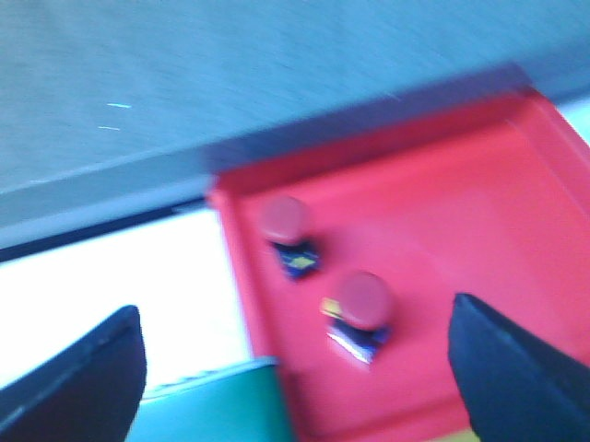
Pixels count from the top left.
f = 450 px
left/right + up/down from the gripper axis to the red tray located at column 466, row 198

15.2 centimetres right, then 6.3 centimetres down

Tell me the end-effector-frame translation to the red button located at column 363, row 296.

4.2 centimetres right, then 8.3 centimetres down, then 15.5 centimetres forward

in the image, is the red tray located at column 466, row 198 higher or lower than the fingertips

Higher

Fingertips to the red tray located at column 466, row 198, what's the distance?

33.6 centimetres

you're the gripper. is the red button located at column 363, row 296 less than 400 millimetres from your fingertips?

Yes

